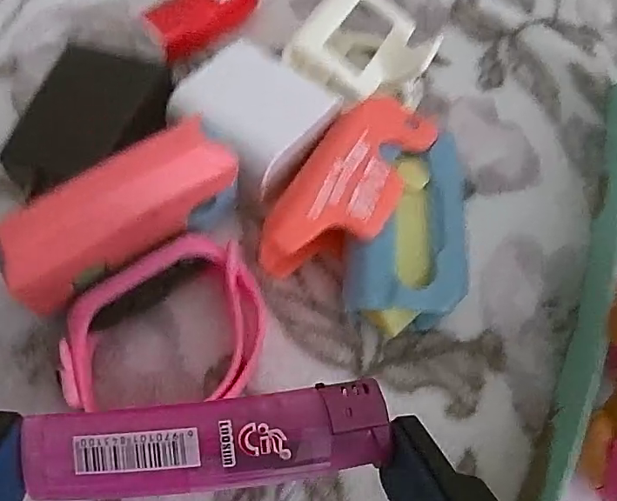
1. Tell me which of the purple lighter seen at (200, 441) and the point at (553, 442) sits nearer to the lens.
the purple lighter seen at (200, 441)
2. Tell me which of the point at (84, 339) and the orange holder seen at (344, 182) sits nearer to the lens.
the point at (84, 339)
3. Tell me which of the point at (290, 336) and the point at (452, 485) sits nearer to the lens.
the point at (452, 485)
